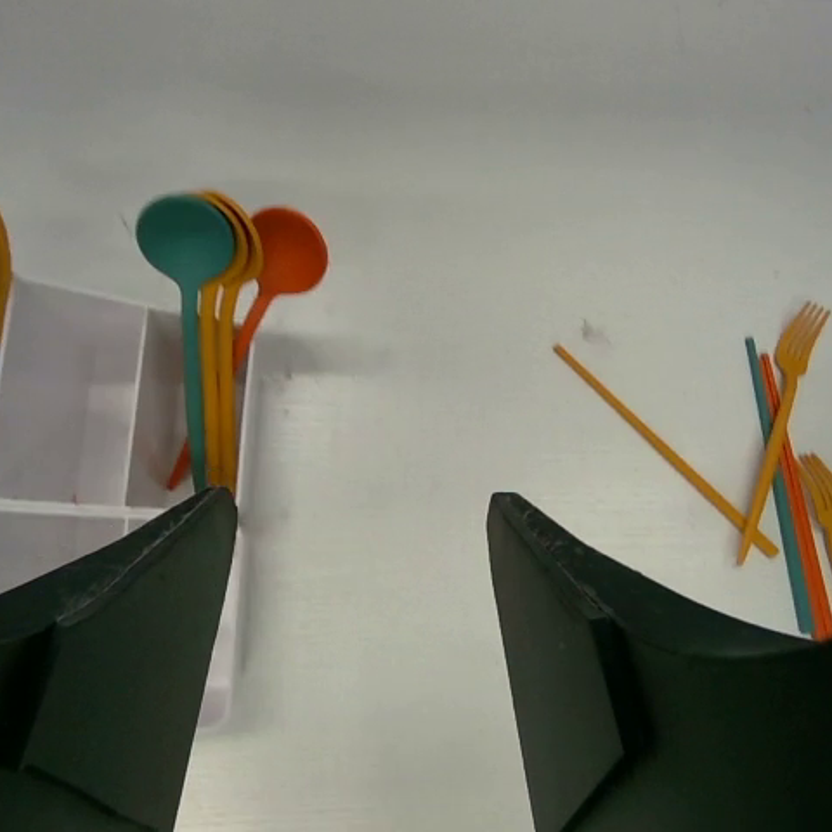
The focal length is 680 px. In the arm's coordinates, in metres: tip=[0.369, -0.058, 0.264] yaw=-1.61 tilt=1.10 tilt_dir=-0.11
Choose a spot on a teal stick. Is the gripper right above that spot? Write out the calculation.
Teal stick: pixel (794, 564)
Where the gripper would land: (316, 544)
Gap right in the image ≈ 0.295 m
Gap up in the image ≈ -0.009 m
Image right, in the arm's axes = (cos(yaw), sin(yaw)) = (cos(-1.61), sin(-1.61)) = (-0.039, -0.999)
Image up, in the arm's axes = (-sin(yaw), cos(yaw)) = (0.999, -0.039)
Move = gap right × image right + gap up × image up = 0.295 × (-0.039, -0.999) + (-0.009) × (0.999, -0.039) = (-0.020, -0.294) m
Goal = tip + move = (0.369, -0.058) + (-0.020, -0.294) = (0.349, -0.352) m
Length of the move = √((-0.020)² + (-0.294)²) = 0.295 m
Lined up (within 0.02 m)? 0.295 ≥ 0.02, so no
